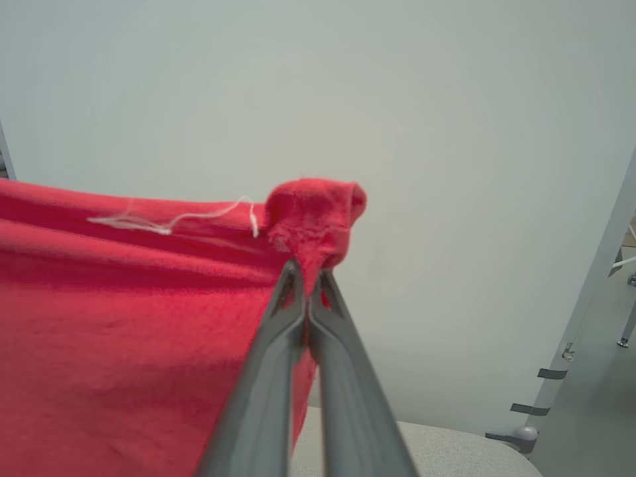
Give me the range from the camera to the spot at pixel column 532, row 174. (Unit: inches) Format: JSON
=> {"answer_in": 18.1}
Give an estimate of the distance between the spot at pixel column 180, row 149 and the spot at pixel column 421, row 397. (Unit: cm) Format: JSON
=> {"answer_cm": 68.0}
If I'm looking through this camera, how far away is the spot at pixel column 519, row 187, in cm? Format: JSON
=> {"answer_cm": 46.9}
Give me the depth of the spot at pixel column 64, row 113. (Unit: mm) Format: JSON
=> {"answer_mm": 601}
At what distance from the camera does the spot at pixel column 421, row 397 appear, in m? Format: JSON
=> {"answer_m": 0.673}
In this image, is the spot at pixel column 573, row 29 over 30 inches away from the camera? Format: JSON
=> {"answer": false}
